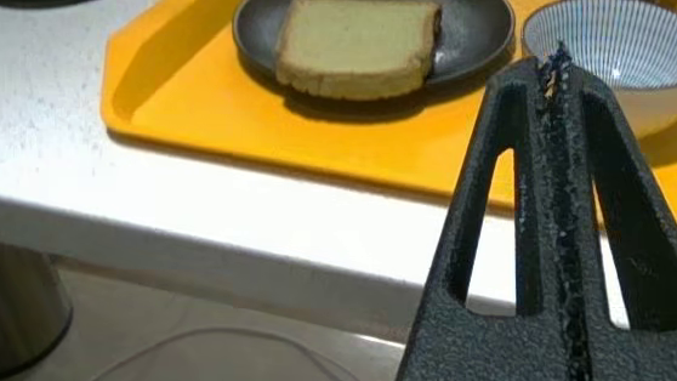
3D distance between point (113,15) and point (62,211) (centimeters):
23.2
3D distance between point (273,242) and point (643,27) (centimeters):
26.7
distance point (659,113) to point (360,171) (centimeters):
17.0
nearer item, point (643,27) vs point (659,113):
point (659,113)
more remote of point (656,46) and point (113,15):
point (113,15)
